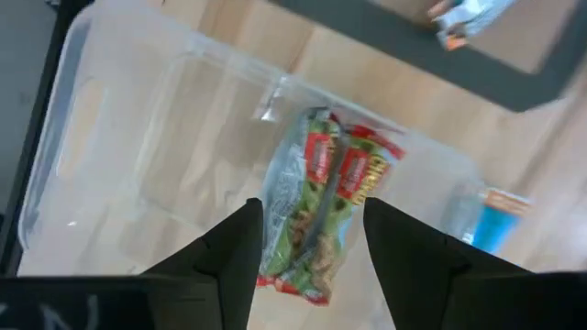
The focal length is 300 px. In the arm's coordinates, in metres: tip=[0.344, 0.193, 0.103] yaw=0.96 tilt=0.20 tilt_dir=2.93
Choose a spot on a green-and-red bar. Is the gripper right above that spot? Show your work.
Green-and-red bar: pixel (327, 206)
Where the gripper would land: (318, 172)
Offset right in the image ≈ 0.006 m
Offset up in the image ≈ -0.023 m
Image right, in the arm's axes = (cos(yaw), sin(yaw)) = (cos(0.96), sin(0.96)) = (0.574, 0.819)
Image up, in the arm's axes = (-sin(yaw), cos(yaw)) = (-0.819, 0.574)
Move = offset right * image right + offset up * image up = 0.006 * (0.574, 0.819) + (-0.023) * (-0.819, 0.574) = (0.022, -0.008) m
Target = tip + move = (0.344, 0.193) + (0.022, -0.008) = (0.366, 0.185) m
Length of the move = sqrt(0.022^2 + (-0.008)^2) = 0.023 m
Lined up (within 0.02 m)? 0.023 >= 0.02, so no
